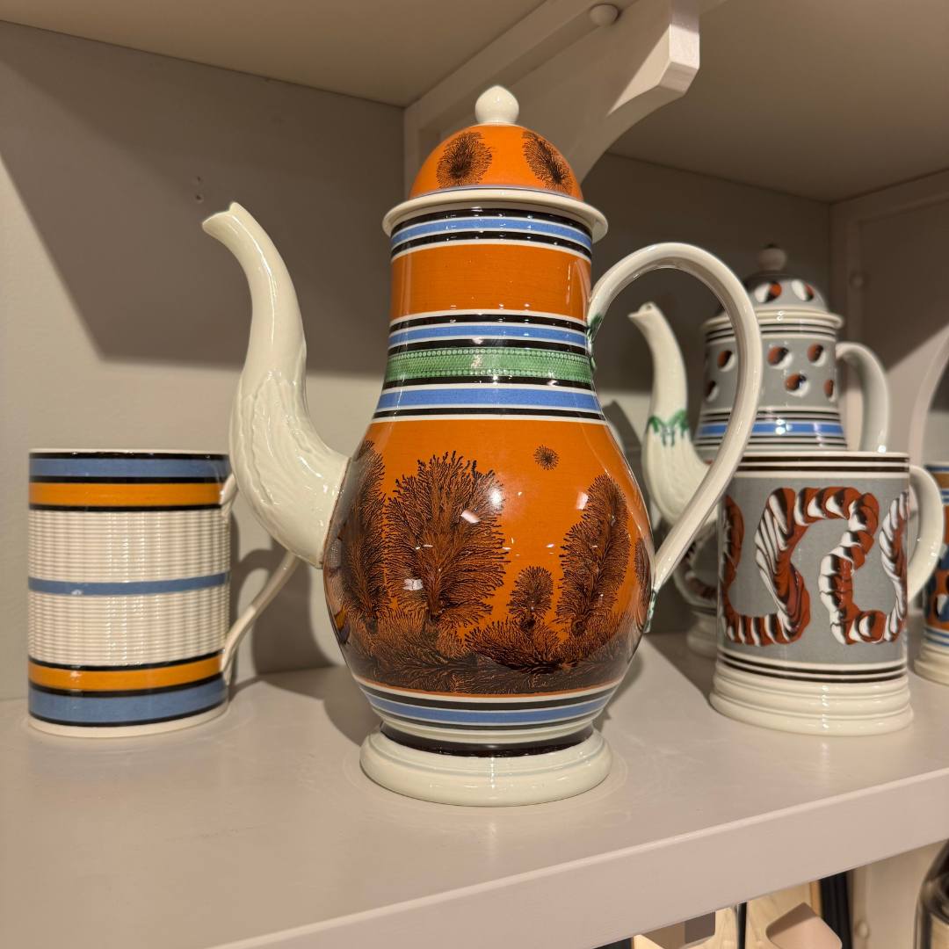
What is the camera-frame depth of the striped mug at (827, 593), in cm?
48.6
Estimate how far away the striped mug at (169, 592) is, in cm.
47.2
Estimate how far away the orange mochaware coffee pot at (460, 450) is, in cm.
38.5
